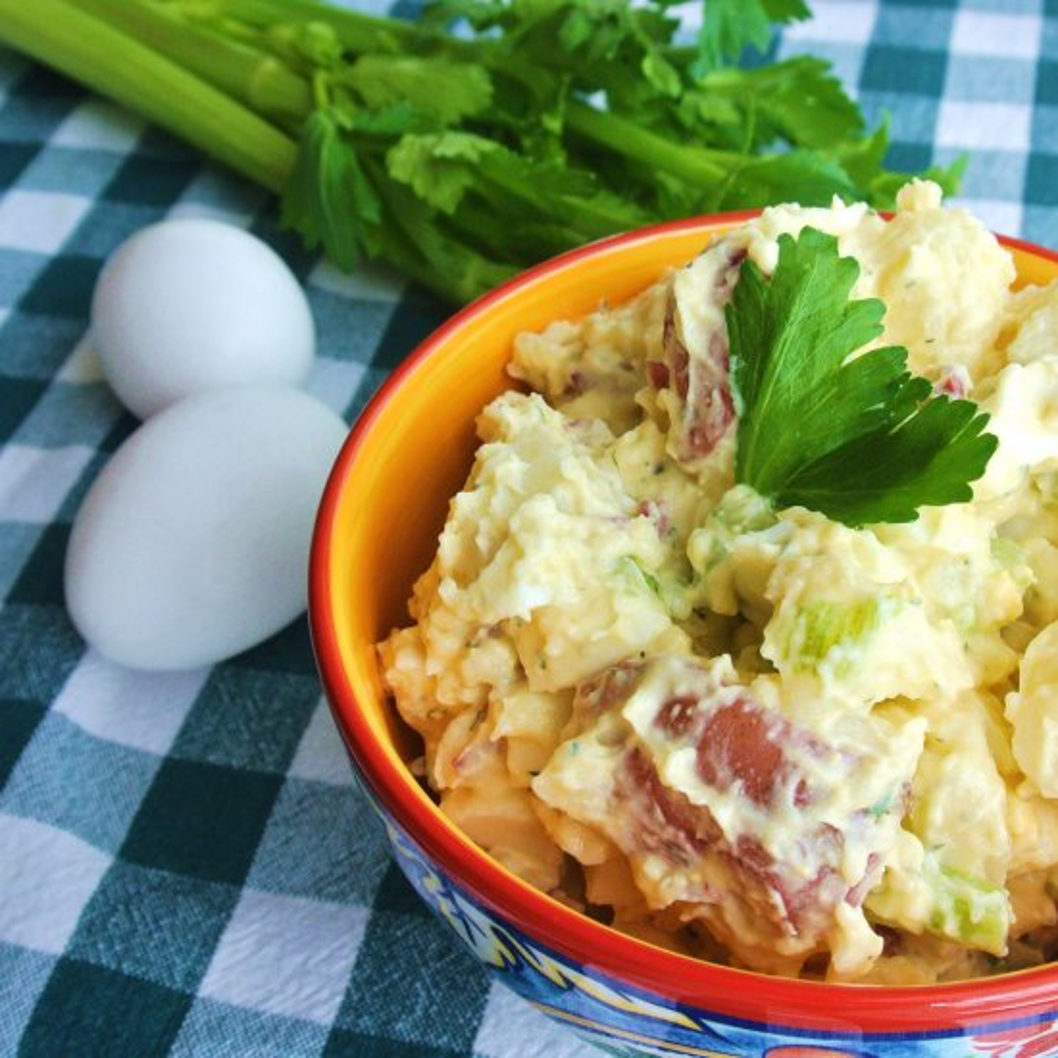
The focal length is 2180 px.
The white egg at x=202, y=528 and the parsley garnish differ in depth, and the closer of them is the parsley garnish.
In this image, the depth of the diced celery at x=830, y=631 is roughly 28.3cm.
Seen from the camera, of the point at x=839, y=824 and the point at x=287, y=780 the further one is the point at x=287, y=780.
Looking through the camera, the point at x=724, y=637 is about 30.7cm away.
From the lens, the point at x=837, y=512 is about 30.2cm away.
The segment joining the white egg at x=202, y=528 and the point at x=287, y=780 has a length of 4.7cm.
